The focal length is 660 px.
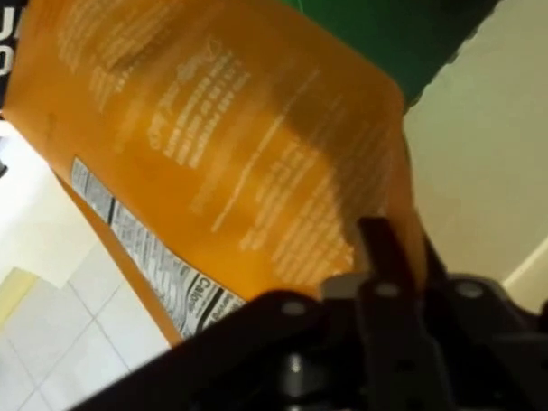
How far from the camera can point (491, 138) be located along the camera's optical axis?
240mm

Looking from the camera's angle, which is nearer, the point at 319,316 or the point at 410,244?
the point at 319,316

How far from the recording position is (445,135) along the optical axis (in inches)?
9.75

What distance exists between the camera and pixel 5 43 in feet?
0.820

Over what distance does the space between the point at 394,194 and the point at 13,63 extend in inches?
6.20

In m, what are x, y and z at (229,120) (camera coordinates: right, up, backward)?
(-0.013, 0.024, -0.187)

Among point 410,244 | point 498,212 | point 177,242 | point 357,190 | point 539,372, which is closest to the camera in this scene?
point 539,372

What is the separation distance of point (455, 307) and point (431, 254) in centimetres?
2.5

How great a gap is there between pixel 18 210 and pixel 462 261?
54.6 cm

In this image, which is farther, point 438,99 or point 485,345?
point 438,99

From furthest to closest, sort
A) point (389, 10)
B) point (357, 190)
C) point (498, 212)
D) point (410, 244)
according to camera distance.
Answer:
point (389, 10) > point (498, 212) > point (357, 190) > point (410, 244)

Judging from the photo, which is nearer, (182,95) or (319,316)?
(319,316)

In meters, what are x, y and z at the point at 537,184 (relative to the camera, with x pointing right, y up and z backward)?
(0.092, 0.007, -0.232)

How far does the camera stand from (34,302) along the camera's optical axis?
2.660ft

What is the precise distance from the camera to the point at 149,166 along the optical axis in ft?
0.648

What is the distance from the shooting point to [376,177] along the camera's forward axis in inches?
6.75

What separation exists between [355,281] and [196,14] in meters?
0.101

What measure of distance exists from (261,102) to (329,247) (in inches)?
1.76

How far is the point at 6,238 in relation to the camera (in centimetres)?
69.3

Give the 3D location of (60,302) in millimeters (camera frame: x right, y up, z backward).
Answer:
(-255, -115, -790)

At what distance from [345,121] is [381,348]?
0.088 m

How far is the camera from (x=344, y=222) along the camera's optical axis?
174mm

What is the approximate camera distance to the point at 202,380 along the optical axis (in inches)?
3.91
